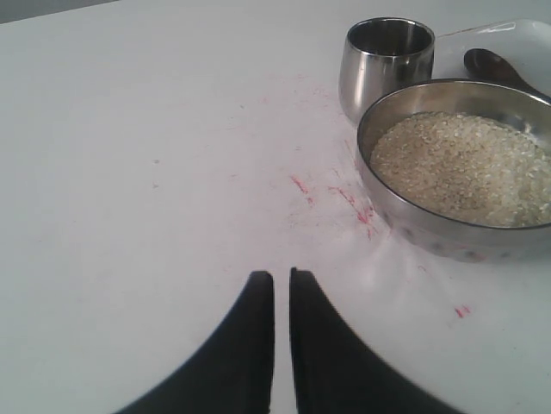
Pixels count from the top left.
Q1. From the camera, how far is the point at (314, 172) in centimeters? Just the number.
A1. 44.4

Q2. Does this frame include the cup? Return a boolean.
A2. True

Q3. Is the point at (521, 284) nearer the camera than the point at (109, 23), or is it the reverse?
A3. point at (521, 284)

